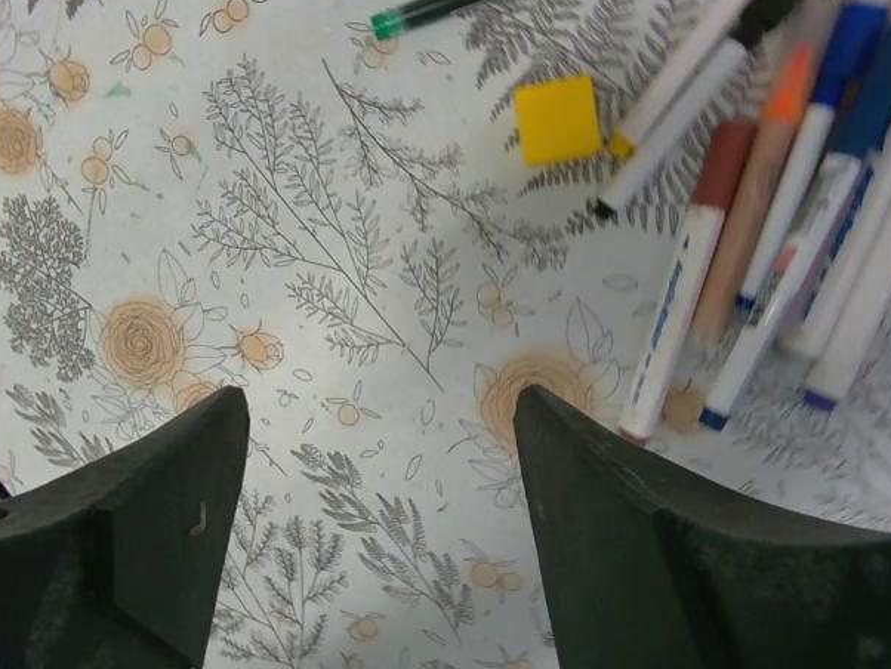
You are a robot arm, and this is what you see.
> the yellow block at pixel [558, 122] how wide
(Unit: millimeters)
25 mm
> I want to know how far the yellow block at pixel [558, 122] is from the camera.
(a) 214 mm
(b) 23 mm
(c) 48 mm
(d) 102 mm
a
